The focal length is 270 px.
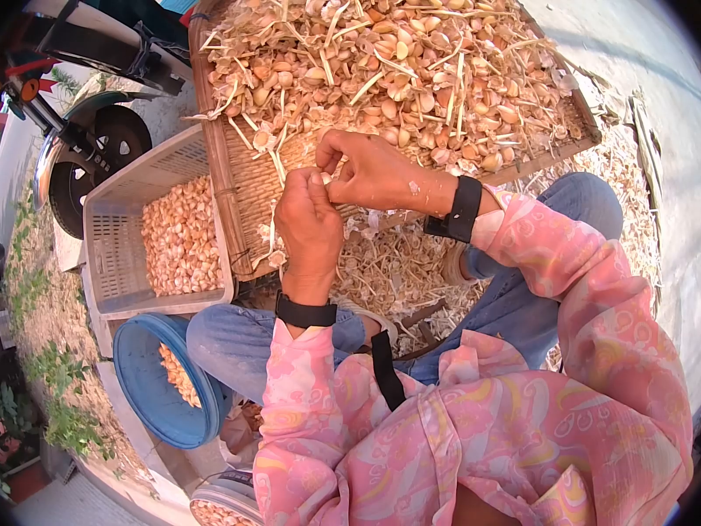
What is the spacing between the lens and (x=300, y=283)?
0.26m

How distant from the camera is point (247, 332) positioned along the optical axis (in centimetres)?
39.4

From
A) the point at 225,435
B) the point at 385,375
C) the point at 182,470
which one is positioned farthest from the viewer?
the point at 182,470

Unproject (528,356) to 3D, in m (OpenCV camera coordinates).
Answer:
(0.240, 0.124, 0.287)

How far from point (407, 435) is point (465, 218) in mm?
202

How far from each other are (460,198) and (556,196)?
0.557 feet

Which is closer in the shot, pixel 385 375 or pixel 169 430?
pixel 385 375

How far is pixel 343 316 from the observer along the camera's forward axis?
0.56 meters

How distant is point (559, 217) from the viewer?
19.1 cm

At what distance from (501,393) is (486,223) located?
15.8 cm

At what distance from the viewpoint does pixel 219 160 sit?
342 mm

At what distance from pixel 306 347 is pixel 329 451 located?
0.13 m

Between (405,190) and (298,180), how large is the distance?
10.2cm

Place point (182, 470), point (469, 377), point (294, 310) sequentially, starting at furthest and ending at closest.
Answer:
point (182, 470) > point (469, 377) > point (294, 310)

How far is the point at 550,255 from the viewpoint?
7.67 inches

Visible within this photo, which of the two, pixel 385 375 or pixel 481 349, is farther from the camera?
pixel 385 375

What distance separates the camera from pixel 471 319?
350 mm

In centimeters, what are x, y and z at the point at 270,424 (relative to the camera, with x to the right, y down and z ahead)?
(-8.8, 17.7, 24.8)

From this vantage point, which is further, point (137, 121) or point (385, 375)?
point (137, 121)

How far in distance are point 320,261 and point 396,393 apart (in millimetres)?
201

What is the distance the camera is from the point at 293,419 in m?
0.25

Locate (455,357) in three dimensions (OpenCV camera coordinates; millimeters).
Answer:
(128, 114, 294)

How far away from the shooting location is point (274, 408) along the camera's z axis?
249 mm
